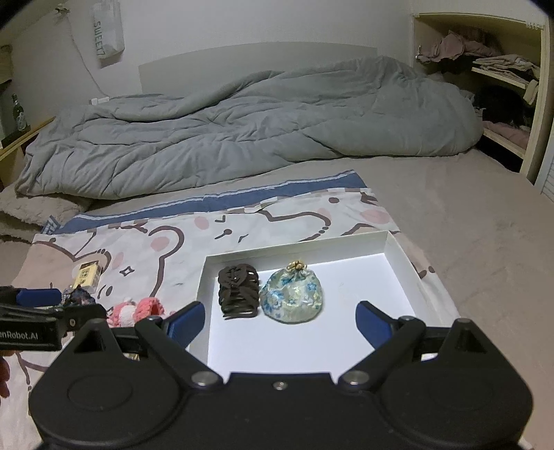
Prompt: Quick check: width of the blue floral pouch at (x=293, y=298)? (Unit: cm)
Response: 9 centimeters

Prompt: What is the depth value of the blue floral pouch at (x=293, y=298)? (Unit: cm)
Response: 35 centimeters

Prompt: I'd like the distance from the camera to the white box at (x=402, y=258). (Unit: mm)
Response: 370 millimeters

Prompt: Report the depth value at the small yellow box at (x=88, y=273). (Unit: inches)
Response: 16 inches

